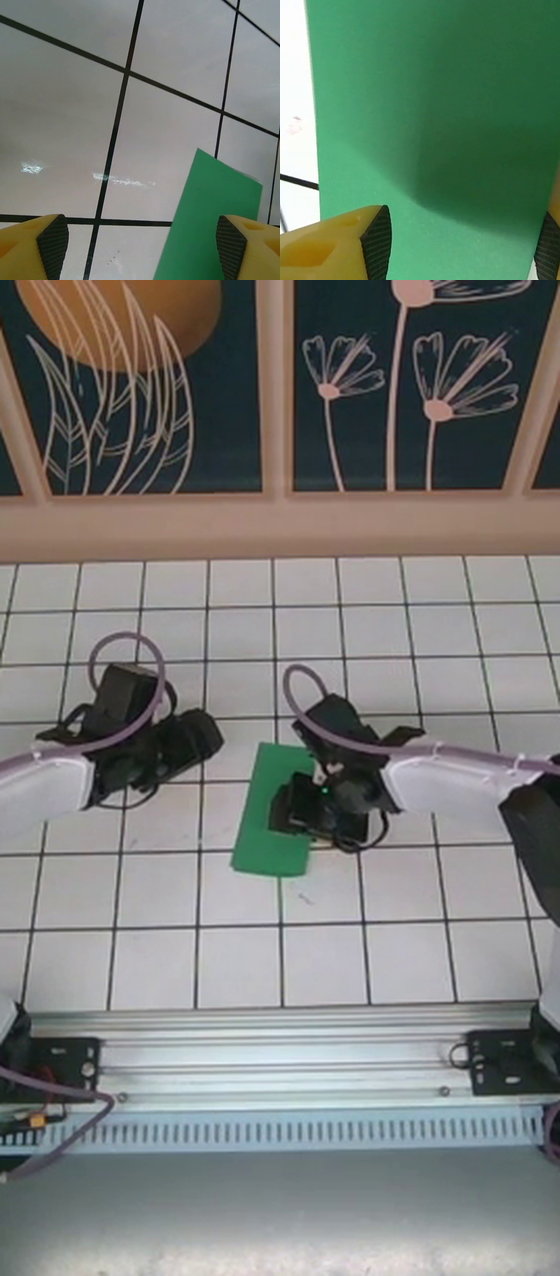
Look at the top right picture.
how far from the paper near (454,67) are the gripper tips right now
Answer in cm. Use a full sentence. Right now, the paper near (454,67) is 4.4 centimeters from the gripper tips.
